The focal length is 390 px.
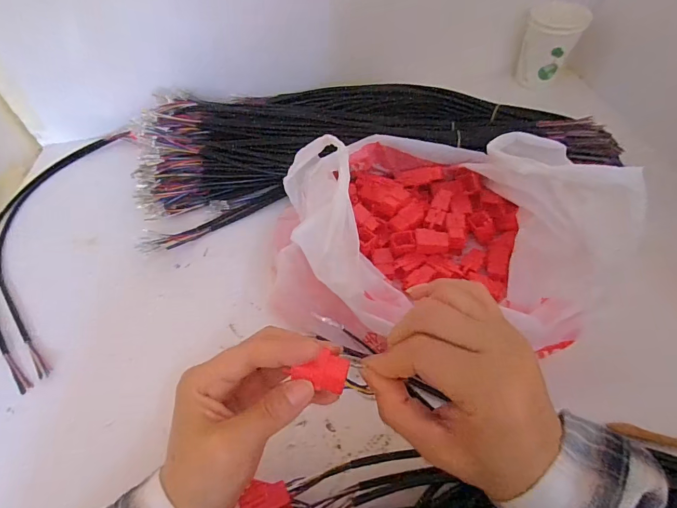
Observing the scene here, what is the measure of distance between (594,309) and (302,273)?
0.23 m

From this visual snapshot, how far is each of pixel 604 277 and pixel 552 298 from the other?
0.136 feet

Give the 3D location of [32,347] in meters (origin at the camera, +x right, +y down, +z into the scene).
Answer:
(-0.283, 0.086, 0.342)

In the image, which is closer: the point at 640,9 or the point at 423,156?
the point at 423,156

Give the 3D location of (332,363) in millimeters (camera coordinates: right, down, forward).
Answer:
(-4, 61, 221)

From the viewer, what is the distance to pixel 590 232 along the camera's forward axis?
300 mm

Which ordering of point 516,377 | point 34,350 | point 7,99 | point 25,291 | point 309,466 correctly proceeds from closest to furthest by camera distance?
point 516,377 → point 309,466 → point 34,350 → point 25,291 → point 7,99

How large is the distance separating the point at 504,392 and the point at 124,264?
0.38 m

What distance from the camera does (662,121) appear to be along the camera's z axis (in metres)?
0.50

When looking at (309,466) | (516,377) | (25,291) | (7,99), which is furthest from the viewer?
(7,99)

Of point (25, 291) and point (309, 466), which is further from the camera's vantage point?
point (25, 291)

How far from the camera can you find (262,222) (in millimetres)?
424

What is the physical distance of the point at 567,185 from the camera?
0.30m

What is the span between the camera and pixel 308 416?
30.6 centimetres

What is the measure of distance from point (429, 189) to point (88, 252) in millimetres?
377

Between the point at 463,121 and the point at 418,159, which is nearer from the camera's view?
the point at 418,159

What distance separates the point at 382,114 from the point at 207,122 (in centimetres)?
22.3

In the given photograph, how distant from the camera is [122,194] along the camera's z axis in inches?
18.07

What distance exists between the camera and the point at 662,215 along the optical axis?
1.609 ft

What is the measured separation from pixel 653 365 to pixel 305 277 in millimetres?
405

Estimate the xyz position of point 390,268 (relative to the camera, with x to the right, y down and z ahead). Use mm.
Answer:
(48, 13, 377)

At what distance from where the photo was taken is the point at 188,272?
401mm

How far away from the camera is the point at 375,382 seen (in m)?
0.21
